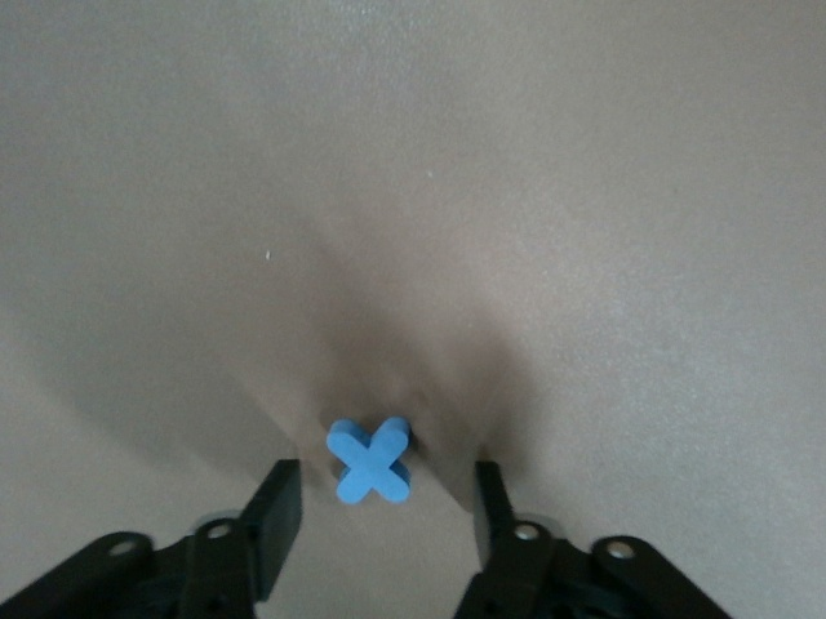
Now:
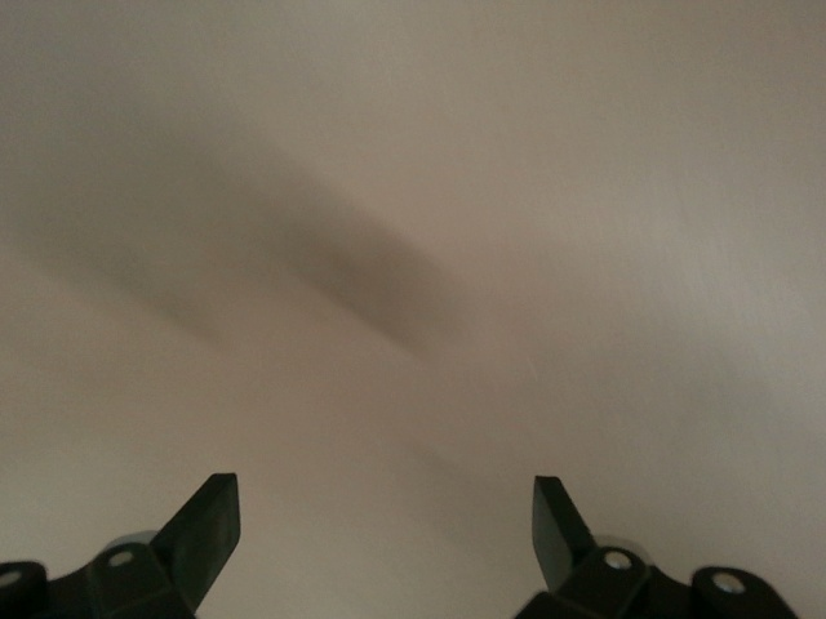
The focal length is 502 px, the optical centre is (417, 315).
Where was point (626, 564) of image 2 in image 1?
on the gripper
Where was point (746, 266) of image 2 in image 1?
[630, 199]
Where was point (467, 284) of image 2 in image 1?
[193, 105]
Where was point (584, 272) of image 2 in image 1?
[379, 137]
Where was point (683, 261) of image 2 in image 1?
[536, 162]
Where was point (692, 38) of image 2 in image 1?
out of view
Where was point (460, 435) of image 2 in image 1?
[140, 366]
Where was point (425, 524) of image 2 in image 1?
[63, 503]
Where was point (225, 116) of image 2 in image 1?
out of view
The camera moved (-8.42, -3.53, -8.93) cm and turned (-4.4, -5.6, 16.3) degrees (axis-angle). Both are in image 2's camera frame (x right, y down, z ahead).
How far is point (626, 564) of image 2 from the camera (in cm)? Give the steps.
Same point in image 1: it moves with the camera, so can't triangulate
Depth by eye ≈ 10.2 cm
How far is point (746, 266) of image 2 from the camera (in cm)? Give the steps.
Same point in image 1: (630, 199)
Lens distortion: small
Without the rotation = (630, 199) rotated by (4.4, 5.6, -16.3) degrees = (646, 85)
Shift in y = 85 - 266 = -181 px
Pixels from centre = 85 - 315 = -230 px
Depth = (focal length × move down - pixels from centre × move ahead) / shift = (502 × (-3.53) - (-230) × (-8.93)) / (-181) = (-1772.06 - 2053.9) / (-181) = -3825.96 / (-181) = 21.1 cm
